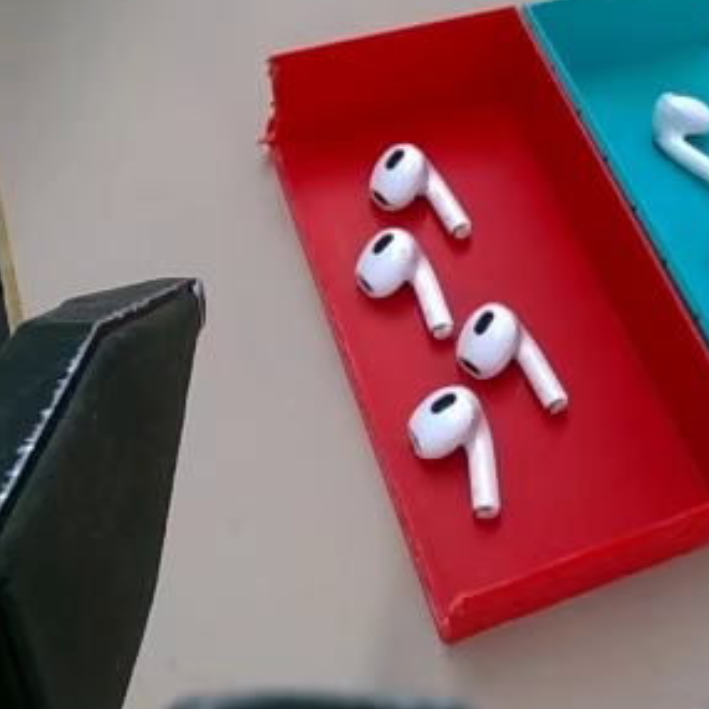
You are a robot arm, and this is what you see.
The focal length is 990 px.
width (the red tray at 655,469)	0.08 metres
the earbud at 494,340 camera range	0.23 metres
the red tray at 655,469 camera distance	0.23 metres
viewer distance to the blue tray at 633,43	0.30 metres
